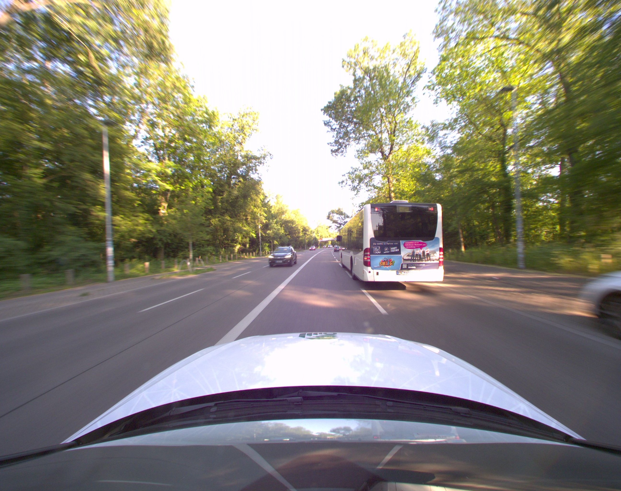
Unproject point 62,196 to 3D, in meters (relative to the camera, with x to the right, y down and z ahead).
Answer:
(-18.50, -3.46, 17.01)

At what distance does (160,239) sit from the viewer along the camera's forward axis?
21407 millimetres

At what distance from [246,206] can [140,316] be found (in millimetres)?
26814

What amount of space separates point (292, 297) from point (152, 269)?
1554 centimetres

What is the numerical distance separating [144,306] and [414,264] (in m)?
7.85

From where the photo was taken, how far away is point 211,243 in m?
31.7

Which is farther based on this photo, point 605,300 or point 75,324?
point 75,324

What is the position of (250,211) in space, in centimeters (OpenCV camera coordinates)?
(-964, -480, 3452)

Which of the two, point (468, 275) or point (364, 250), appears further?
point (468, 275)

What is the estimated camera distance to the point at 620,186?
8192mm

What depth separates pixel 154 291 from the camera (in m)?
9.20

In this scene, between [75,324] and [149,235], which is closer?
[75,324]

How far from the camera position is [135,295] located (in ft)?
27.7

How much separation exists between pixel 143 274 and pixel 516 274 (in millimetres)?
21122

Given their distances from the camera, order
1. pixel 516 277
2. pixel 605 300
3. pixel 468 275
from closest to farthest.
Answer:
pixel 605 300 < pixel 516 277 < pixel 468 275

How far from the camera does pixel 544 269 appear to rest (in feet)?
33.2

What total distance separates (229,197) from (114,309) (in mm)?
28364

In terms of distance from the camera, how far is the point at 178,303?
22.2ft

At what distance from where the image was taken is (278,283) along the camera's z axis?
10165 millimetres

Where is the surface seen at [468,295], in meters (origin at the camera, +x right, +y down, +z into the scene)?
(4.67, 1.54, 7.07)

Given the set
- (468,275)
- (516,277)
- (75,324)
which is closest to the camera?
(75,324)

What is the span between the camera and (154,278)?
46.5 ft

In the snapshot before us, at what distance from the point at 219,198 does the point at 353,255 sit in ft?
92.0
